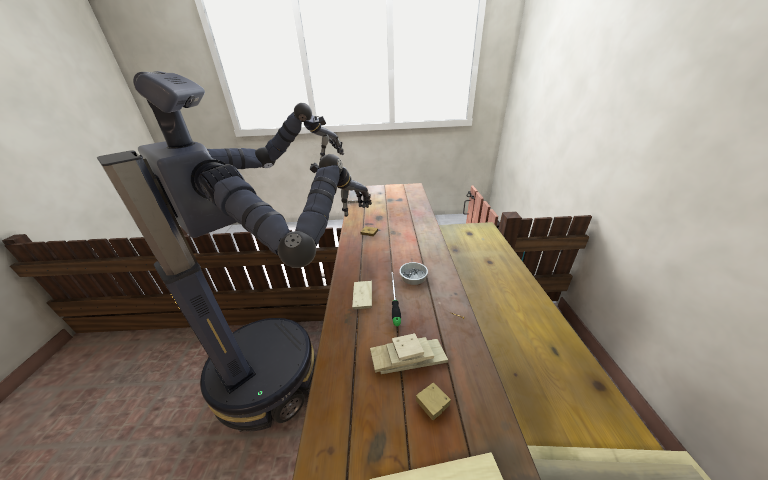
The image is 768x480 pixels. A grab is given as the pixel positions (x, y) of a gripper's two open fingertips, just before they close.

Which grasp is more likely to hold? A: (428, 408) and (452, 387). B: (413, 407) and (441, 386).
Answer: B

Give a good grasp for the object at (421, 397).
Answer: [[416, 412], [440, 385]]

